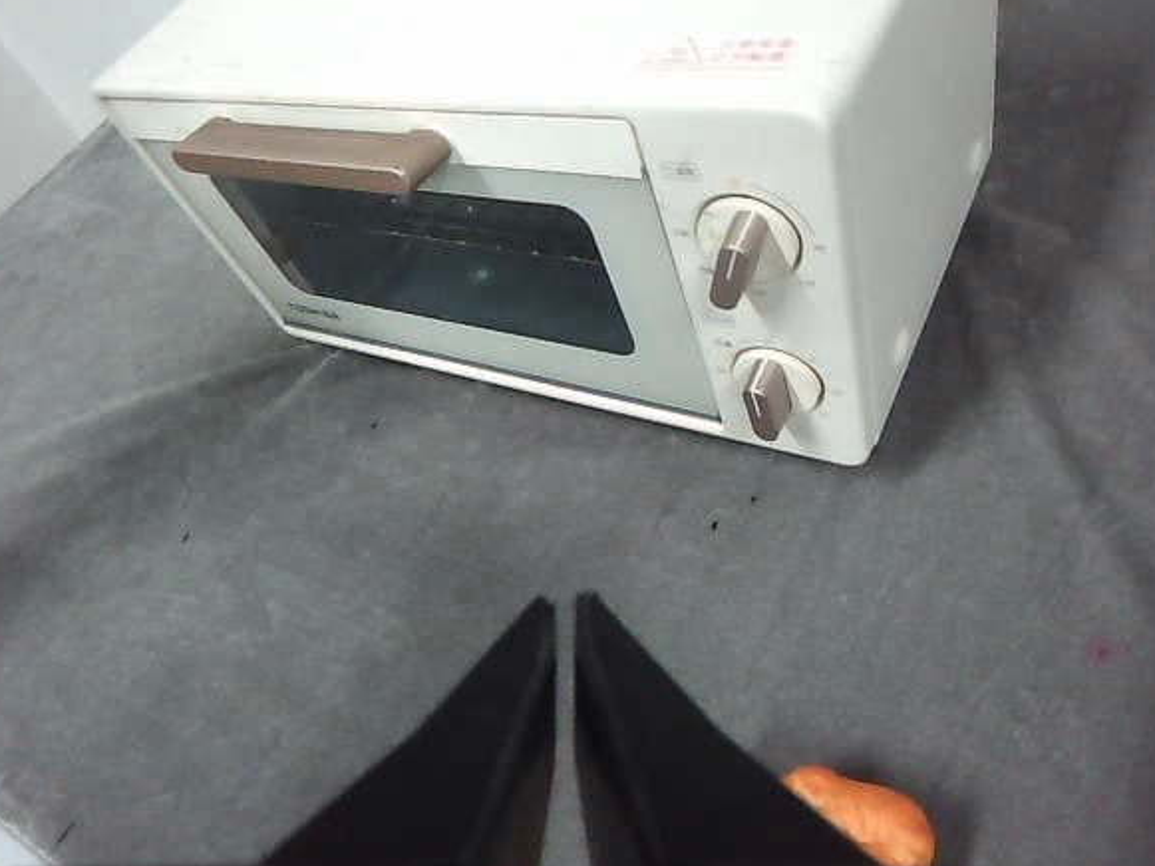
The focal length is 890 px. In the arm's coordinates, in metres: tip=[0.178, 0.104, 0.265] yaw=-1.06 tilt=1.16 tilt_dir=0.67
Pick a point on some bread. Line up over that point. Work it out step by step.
Bread: at (863, 817)
Going straight down, the gripper lands: below the picture
Offset right in the picture ≈ 0.028 m
Offset up in the picture ≈ 0.045 m
Picture right, in the arm's axes = (cos(yaw), sin(yaw)) = (cos(-1.06), sin(-1.06)) = (0.489, -0.872)
Picture up, in the arm's axes = (-sin(yaw), cos(yaw)) = (0.872, 0.489)
Move = offset right × picture right + offset up × picture up = 0.028 × (0.489, -0.872) + 0.045 × (0.872, 0.489) = (0.053, -0.002) m
Goal = tip + move = (0.178, 0.104) + (0.053, -0.002) = (0.231, 0.102) m
Length of the move = √(0.053² + (-0.002)²) = 0.053 m
Already lined up (within 0.02 m)? 0.053 ≥ 0.02, so no
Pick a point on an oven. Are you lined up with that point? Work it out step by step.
Oven: at (565, 175)
Going straight down, the gripper lands: below the picture
Offset right in the picture ≈ -0.021 m
Offset up in the picture ≈ 0.215 m
Picture right, in the arm's axes = (cos(yaw), sin(yaw)) = (cos(-1.06), sin(-1.06)) = (0.489, -0.872)
Picture up, in the arm's axes = (-sin(yaw), cos(yaw)) = (0.872, 0.489)
Move = offset right × picture right + offset up × picture up = -0.021 × (0.489, -0.872) + 0.215 × (0.872, 0.489) = (0.177, 0.123) m
Goal = tip + move = (0.178, 0.104) + (0.177, 0.123) = (0.355, 0.227) m
Length of the move = √(0.177² + 0.123²) = 0.216 m
Lined up (within 0.02 m)? 0.216 ≥ 0.02, so no
